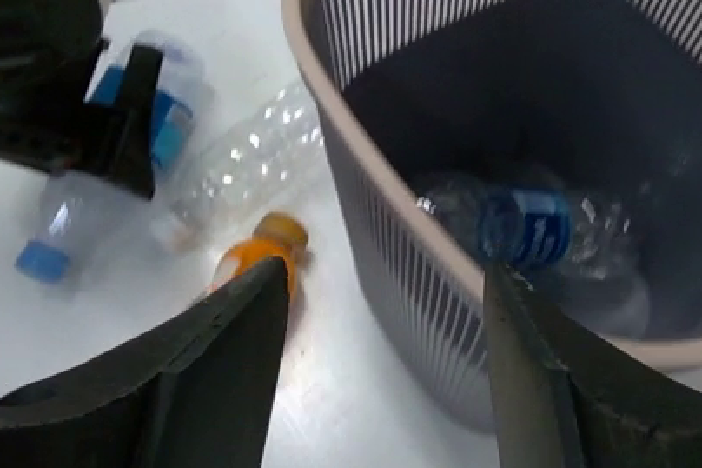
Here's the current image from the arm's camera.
Question: Based on this wrist cam shot, is the blue label at <543, 213> left of where the TCP is now? Return a boolean.
Answer: False

Question: what sideways move puts the gripper in line with the orange bottle? Measure in inches. Roughly is fine.
Answer: It comes to 4 inches left.

Question: Is the gripper going to be short of the blue label at <543, 213> even after moving 20 inches in the direction it points? Return a boolean.
Answer: False

Question: How far forward along the approach axis does the orange bottle sit relative to the gripper's fingertips? Measure in inches. Roughly is fine.
Answer: 9 inches.

